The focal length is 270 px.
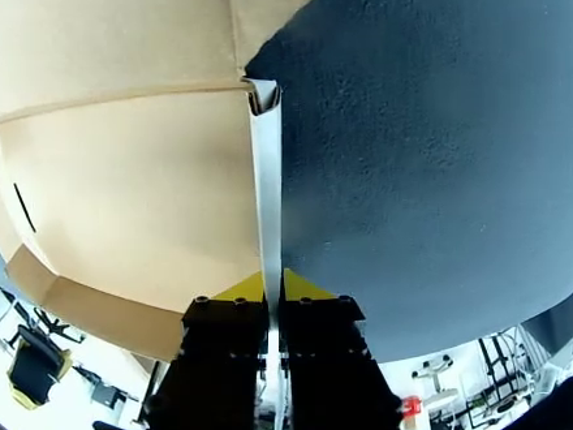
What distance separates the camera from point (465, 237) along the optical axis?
0.141 meters

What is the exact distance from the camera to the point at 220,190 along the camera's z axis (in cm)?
10.9

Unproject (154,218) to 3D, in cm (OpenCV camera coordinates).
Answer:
(-6.4, 0.3, 12.2)

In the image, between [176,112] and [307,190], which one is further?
[307,190]

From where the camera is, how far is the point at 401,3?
0.076 metres

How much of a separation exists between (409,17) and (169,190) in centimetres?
12.5

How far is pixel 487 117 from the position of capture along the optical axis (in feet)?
0.328

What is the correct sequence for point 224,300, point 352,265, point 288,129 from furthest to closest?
point 352,265 > point 288,129 > point 224,300

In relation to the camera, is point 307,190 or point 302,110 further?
point 307,190

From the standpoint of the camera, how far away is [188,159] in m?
0.103

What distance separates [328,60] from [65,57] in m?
0.115

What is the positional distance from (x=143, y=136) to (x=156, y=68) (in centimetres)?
3.0

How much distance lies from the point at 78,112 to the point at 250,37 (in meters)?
0.088

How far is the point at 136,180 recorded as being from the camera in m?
0.111

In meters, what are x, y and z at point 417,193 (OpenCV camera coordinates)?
(0.065, -0.009, 0.125)

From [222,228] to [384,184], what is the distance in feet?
0.253

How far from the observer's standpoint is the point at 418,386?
2.083m

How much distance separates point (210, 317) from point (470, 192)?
13.6cm

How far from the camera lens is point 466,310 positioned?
18.9 centimetres

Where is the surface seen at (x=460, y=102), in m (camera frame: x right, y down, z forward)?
(0.079, -0.047, 0.097)

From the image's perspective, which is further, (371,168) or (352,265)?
(352,265)

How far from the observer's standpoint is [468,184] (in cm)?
12.1

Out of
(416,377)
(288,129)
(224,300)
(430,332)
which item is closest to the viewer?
(224,300)
